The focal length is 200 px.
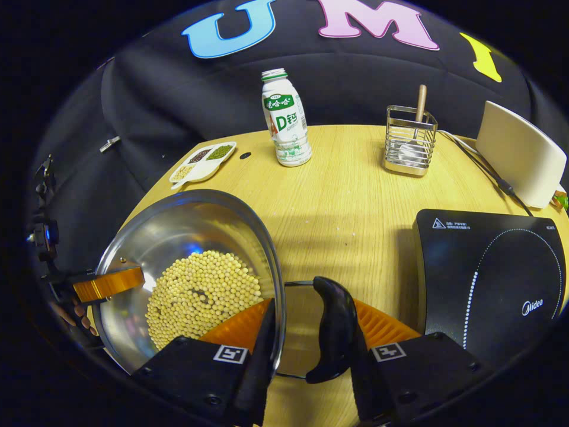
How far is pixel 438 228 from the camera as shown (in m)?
0.13

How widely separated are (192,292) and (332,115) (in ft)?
2.09

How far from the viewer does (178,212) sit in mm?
210

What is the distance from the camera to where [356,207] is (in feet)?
0.79

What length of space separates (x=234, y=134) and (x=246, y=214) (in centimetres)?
58.1

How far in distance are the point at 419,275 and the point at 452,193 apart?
200 mm

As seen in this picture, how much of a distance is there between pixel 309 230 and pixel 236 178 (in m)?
0.22

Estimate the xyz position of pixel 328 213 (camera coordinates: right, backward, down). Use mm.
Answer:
(57, -246, 0)

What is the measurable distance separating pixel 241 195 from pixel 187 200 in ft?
0.44

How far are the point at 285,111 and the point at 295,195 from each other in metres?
0.15

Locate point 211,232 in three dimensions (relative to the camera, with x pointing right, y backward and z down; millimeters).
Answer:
(-86, -212, 25)

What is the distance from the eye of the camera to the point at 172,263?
0.730 ft

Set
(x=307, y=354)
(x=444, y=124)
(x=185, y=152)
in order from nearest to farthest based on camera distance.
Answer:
(x=307, y=354) → (x=444, y=124) → (x=185, y=152)

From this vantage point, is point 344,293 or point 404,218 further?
point 404,218

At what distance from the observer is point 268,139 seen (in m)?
0.49

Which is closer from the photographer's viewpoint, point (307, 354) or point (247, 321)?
point (247, 321)

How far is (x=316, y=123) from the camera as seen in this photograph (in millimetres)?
567

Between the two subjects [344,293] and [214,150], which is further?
[214,150]

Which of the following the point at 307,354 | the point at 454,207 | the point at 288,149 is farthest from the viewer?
the point at 288,149

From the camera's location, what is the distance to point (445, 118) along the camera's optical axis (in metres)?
0.39

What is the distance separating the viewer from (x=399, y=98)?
0.41 metres

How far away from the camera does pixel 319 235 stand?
22.5cm

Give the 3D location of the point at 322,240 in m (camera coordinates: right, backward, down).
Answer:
(0.044, -0.219, 0.036)
